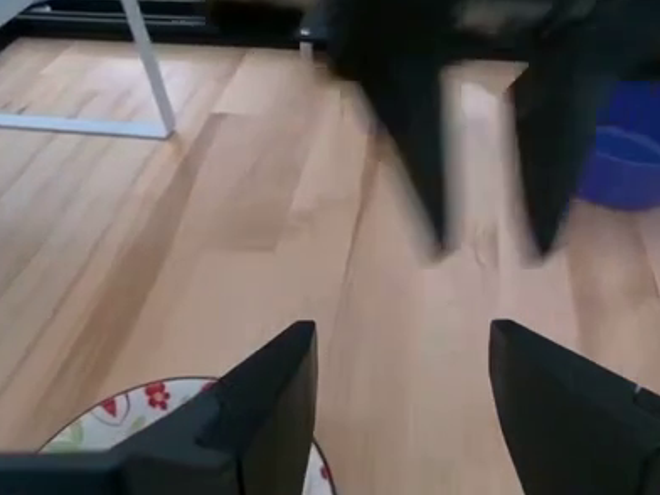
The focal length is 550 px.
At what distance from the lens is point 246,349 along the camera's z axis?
11.65 inches

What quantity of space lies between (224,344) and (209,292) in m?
0.039

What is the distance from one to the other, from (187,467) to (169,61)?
53.7 centimetres

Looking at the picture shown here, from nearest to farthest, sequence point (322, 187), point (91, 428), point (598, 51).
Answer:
point (598, 51) → point (91, 428) → point (322, 187)

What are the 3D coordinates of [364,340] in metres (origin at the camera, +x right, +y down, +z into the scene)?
(0.019, 0.051, 0.296)

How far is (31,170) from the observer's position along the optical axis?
16.46 inches

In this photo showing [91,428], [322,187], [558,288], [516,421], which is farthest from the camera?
[322,187]

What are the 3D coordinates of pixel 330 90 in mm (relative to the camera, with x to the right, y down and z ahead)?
(1, -137, 479)

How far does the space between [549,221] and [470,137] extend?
0.279 metres

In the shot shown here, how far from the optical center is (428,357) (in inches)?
11.25

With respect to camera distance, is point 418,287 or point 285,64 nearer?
point 418,287

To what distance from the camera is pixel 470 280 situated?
320 mm

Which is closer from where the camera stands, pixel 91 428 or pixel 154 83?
pixel 91 428

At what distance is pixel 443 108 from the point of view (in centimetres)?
15.4

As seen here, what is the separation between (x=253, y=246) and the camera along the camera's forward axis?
1.149 ft

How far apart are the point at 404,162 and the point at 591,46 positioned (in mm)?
67

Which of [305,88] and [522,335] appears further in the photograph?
[305,88]

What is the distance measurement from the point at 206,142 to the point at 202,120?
0.104ft

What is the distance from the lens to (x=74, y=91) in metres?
0.496

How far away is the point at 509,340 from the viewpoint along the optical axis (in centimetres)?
9.3

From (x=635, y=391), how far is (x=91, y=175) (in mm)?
408

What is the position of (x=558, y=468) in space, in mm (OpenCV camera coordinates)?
(33, 32, 76)

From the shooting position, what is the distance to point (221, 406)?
0.230ft
